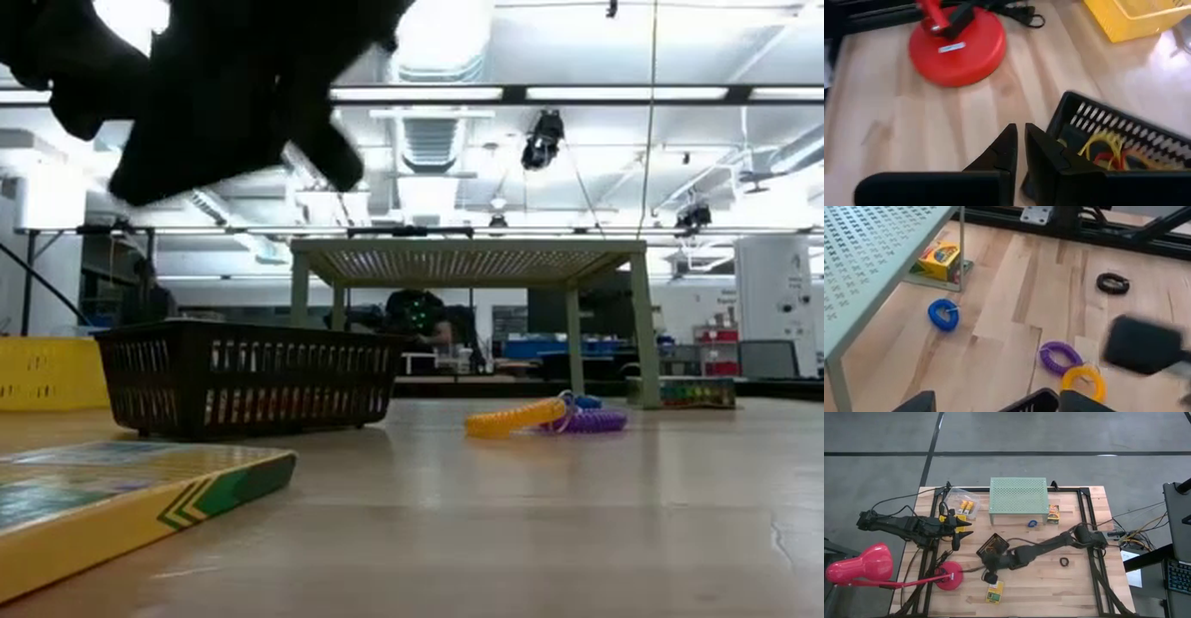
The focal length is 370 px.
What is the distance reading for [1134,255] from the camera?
708 mm

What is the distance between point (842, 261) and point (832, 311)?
0.234 feet

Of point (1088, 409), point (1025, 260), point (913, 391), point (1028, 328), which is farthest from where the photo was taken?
point (1025, 260)

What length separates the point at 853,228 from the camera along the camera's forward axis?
1.160 ft

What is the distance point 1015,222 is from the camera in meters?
0.739

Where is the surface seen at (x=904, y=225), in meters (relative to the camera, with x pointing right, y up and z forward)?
(-0.106, 0.084, 0.369)

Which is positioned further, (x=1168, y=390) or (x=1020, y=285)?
(x=1020, y=285)

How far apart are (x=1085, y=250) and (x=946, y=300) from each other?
313mm

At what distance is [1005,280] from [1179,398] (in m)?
0.297

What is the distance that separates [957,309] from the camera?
0.501 m

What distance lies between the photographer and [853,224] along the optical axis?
14.17 inches

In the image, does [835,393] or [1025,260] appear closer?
[835,393]

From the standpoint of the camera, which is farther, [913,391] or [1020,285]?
[1020,285]

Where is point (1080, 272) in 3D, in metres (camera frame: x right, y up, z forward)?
(0.120, 0.061, 0.642)

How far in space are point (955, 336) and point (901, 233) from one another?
16.6 cm

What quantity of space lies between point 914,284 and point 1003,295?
0.138 meters

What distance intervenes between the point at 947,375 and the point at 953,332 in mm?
77

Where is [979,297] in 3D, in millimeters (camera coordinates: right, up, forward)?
(-43, 16, 550)

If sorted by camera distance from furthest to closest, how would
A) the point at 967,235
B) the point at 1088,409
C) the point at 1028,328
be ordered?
the point at 967,235
the point at 1028,328
the point at 1088,409

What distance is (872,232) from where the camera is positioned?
0.352 metres

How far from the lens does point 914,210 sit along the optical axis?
0.402m

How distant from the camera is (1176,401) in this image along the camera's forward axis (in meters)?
0.429

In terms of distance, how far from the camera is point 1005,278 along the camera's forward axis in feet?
1.962
